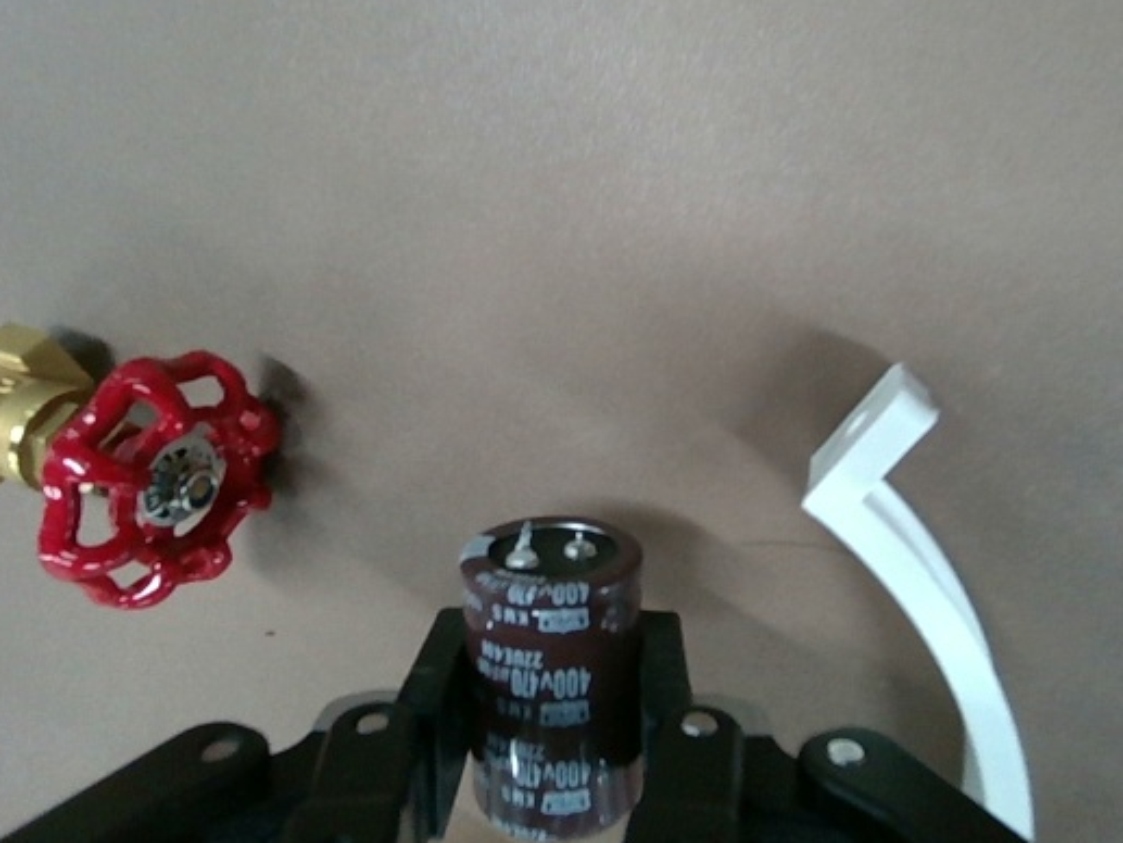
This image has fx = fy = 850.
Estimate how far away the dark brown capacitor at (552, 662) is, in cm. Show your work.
Actual span ≈ 5.2 cm
Edges: (551, 518), (554, 839)
Apparent span = √((554 − 551)² + (839 − 518)²) = 321 px
Depth = focal length × actual span / apparent span = 850 × 5.2 / 321 = 13.8 cm
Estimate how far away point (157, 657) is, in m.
0.21
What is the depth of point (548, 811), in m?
0.13
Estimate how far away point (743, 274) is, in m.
0.16
